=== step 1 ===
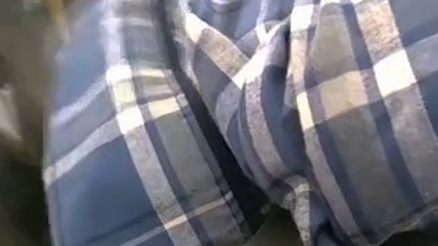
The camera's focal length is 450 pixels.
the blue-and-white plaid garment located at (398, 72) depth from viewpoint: 7 cm.
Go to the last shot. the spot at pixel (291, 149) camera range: 8 cm.
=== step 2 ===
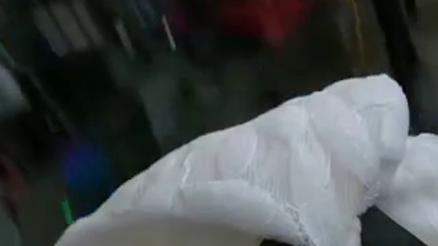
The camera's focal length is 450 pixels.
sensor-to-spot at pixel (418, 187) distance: 10 cm.
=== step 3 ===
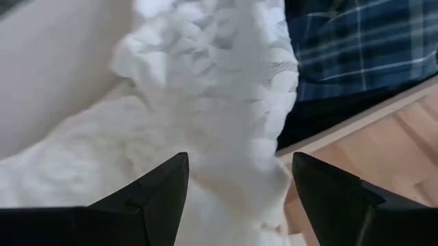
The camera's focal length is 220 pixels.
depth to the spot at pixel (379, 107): 15 cm.
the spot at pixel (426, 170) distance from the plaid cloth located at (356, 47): 29 cm.
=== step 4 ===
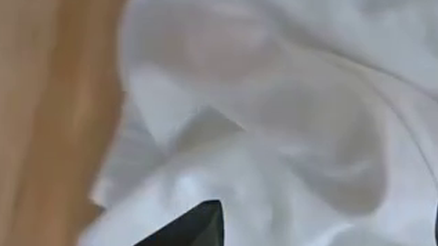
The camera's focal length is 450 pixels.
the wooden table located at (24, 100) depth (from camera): 21 cm.
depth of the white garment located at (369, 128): 18 cm.
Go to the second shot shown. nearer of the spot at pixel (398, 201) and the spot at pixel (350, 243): The spot at pixel (350, 243).
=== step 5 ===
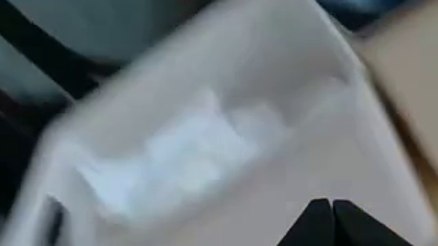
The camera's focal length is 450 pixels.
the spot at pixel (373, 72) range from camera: 36 cm.
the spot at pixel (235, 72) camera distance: 62 cm.
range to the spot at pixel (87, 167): 64 cm.
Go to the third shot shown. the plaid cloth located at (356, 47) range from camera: 14 cm.
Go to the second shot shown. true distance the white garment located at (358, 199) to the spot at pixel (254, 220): 2 cm.
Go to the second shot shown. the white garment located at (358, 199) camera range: 9 cm.
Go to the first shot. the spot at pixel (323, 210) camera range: 8 cm.
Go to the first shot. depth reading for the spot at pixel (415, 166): 7 cm.
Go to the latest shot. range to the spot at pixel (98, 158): 67 cm.
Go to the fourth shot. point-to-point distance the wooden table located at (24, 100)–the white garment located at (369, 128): 15 cm.
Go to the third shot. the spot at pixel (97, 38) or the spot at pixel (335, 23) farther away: The spot at pixel (97, 38).
